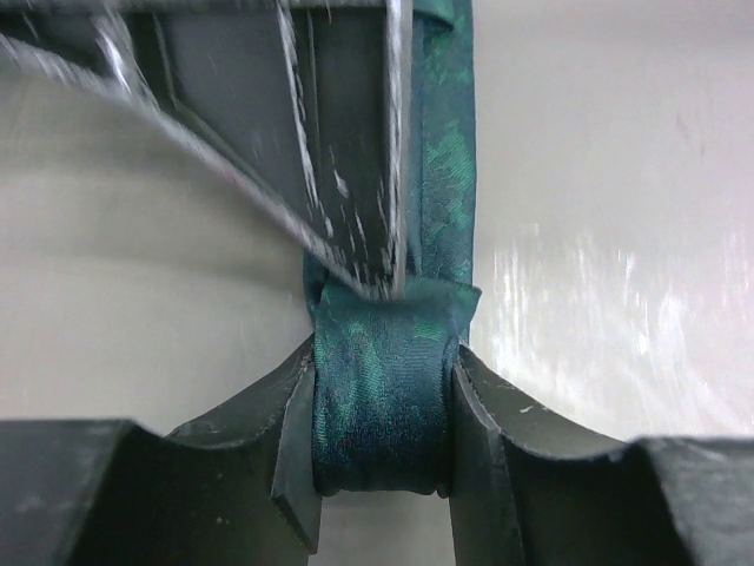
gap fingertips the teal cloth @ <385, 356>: 1.6 inches
